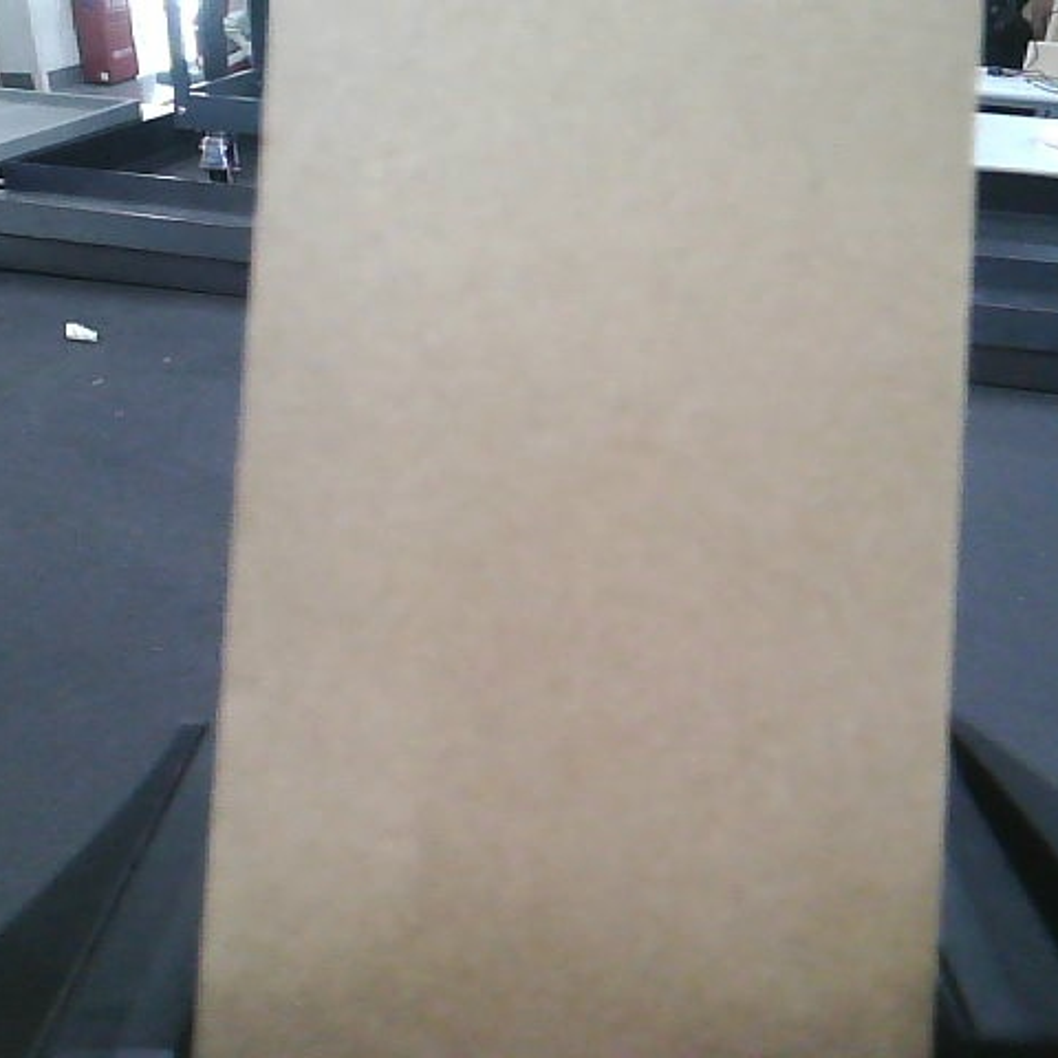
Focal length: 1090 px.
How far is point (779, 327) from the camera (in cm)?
8.5
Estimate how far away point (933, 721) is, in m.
0.084
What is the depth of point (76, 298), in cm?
114.2
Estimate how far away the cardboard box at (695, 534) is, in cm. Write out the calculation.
Actual size ≈ 5.6 cm
Edges: (237, 511), (954, 547)
Apparent size = √((954 - 237)² + (547 - 511)²) = 718 px
Depth = focal length × actual size / apparent size = 1090 × 5.6 / 718 = 8.5 cm
